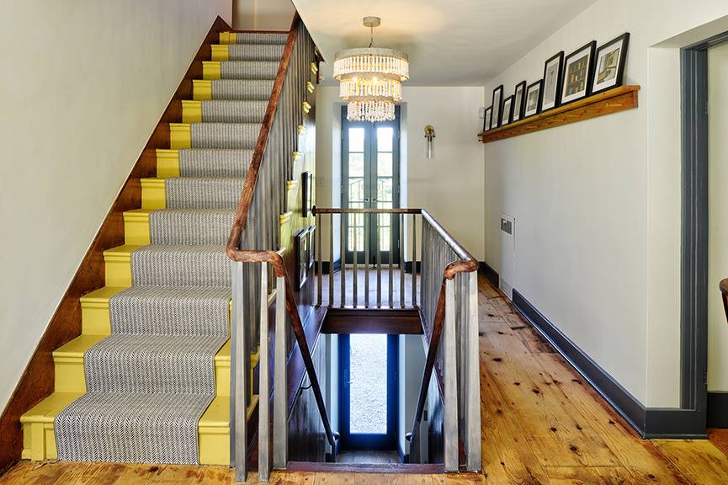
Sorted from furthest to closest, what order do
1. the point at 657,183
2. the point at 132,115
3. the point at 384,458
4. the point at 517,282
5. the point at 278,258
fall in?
1. the point at 384,458
2. the point at 517,282
3. the point at 132,115
4. the point at 657,183
5. the point at 278,258

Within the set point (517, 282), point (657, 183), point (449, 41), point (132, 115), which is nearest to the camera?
point (657, 183)

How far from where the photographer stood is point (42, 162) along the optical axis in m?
2.51

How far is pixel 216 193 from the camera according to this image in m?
3.67

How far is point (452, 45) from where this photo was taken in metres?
4.46

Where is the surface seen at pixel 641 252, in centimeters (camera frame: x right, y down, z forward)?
(140, 5, 273)

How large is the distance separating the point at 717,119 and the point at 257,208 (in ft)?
7.45

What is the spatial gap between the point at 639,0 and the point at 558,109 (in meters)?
1.00

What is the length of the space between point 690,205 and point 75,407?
9.82 ft

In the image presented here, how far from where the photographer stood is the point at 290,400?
311 centimetres

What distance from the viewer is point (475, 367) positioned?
2.22m

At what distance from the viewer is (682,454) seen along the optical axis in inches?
100

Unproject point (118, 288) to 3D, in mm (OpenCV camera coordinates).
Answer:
(-1396, 261, 3092)

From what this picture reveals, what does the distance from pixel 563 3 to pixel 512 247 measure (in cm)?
255

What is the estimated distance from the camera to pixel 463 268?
217 cm

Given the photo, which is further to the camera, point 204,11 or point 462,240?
point 462,240

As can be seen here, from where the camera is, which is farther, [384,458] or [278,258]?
[384,458]

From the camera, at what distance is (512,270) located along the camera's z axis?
5.41 metres

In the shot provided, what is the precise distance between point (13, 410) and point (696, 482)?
2.90m

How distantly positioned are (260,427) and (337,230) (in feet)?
16.6

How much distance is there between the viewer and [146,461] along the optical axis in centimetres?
231

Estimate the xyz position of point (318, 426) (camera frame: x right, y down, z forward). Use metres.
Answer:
(-0.38, 1.54, 4.57)

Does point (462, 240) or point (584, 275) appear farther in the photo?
point (462, 240)
